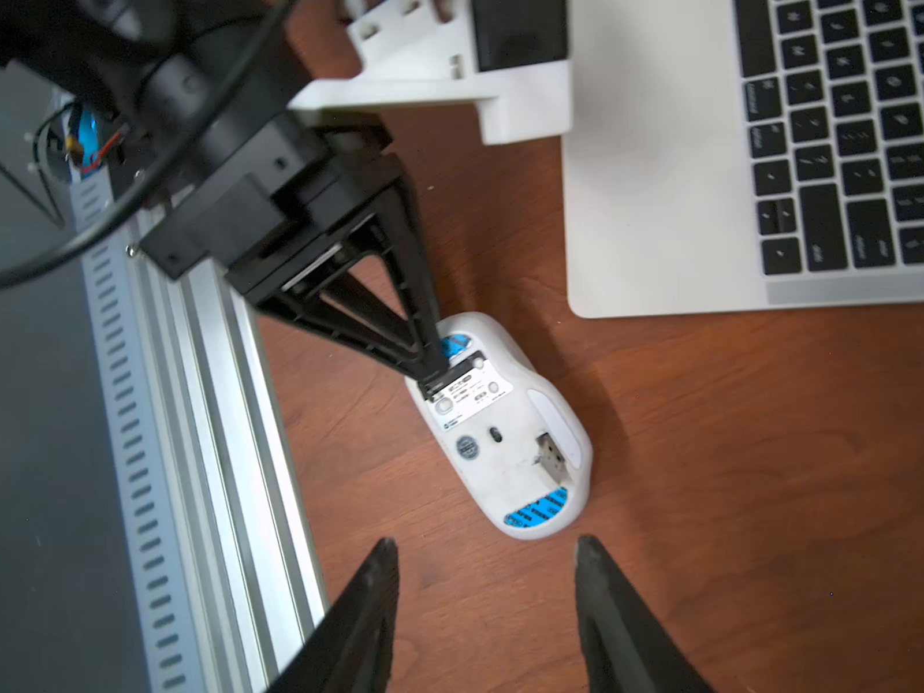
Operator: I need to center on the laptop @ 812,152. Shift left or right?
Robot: Right, that's it.
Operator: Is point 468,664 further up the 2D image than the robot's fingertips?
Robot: No.
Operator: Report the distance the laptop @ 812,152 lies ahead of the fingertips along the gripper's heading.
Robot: Close to 150 millimetres.
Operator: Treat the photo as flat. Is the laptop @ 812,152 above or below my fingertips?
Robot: In the photo, the laptop @ 812,152 is above the fingertips.
